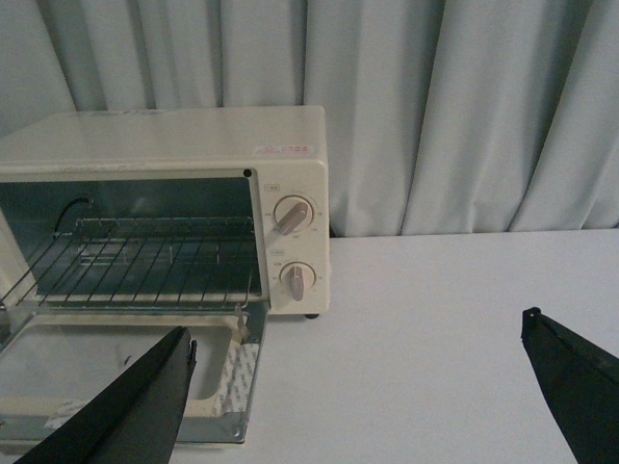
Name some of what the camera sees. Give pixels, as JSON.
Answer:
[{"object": "oven", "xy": [183, 149]}]

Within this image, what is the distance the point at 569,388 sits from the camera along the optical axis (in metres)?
0.084

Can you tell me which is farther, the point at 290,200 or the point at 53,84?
the point at 53,84

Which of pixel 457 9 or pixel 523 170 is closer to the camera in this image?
pixel 457 9

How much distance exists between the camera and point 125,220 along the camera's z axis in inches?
21.83

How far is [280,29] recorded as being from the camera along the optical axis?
0.483 meters

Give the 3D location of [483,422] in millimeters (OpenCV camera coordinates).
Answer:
(156, 171, 367)

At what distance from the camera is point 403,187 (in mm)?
601

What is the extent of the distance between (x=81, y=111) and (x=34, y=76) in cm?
6.3

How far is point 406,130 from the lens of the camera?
556 millimetres

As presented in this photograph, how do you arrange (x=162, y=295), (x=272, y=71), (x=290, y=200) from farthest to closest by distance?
(x=272, y=71) → (x=162, y=295) → (x=290, y=200)

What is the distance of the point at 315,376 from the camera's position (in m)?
0.417

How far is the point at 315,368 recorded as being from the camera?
425mm

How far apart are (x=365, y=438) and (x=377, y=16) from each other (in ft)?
1.445

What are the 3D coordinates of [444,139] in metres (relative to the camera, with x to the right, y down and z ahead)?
(0.177, -0.121, 0.543)

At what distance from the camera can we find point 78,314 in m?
0.449

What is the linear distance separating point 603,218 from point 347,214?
0.401 meters

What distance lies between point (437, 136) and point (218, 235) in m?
0.317
